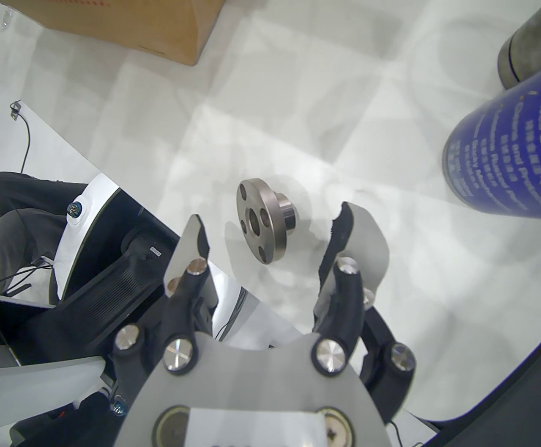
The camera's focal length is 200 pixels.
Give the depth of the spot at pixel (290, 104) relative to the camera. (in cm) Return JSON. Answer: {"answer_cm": 14.1}
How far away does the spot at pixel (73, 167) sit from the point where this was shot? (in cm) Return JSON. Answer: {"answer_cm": 104.9}
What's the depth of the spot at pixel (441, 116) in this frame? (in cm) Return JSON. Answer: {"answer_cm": 11.5}
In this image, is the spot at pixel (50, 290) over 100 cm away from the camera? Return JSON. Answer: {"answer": false}
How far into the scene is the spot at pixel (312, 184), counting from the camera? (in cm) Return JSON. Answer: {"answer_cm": 14.1}
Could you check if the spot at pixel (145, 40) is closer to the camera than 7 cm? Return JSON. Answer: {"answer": false}
